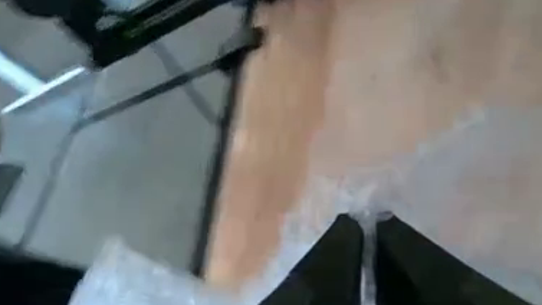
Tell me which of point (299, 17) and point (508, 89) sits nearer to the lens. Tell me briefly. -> point (508, 89)
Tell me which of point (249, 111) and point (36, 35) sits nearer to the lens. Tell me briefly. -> point (249, 111)
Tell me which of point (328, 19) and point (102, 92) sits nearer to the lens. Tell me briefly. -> point (328, 19)
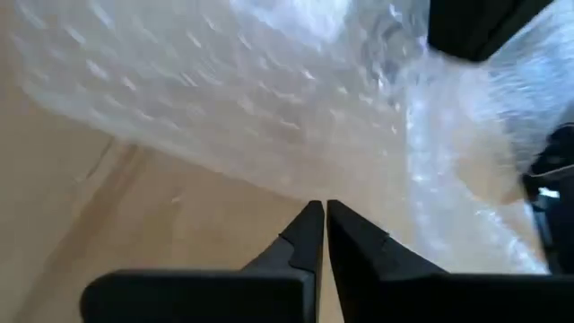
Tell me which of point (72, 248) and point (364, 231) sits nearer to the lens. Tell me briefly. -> point (364, 231)
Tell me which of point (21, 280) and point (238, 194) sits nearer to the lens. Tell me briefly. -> point (21, 280)
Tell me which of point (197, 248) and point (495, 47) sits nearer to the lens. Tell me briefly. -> point (495, 47)
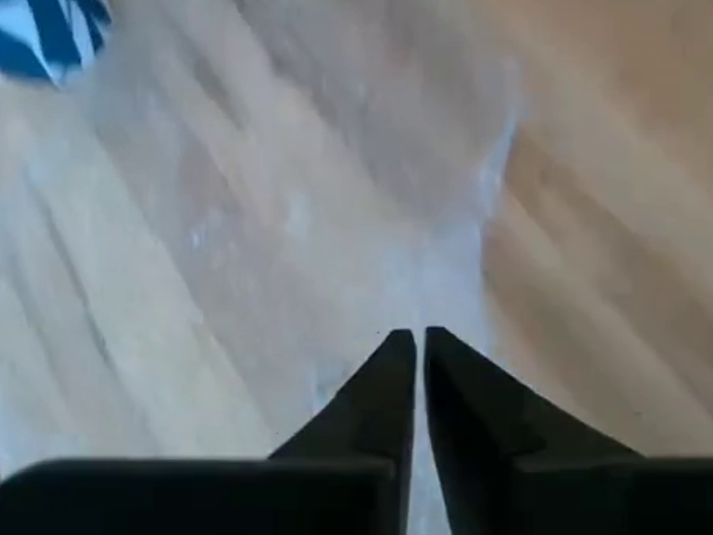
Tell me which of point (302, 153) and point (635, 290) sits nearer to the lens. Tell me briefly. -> point (635, 290)
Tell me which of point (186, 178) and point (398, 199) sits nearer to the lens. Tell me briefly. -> point (398, 199)
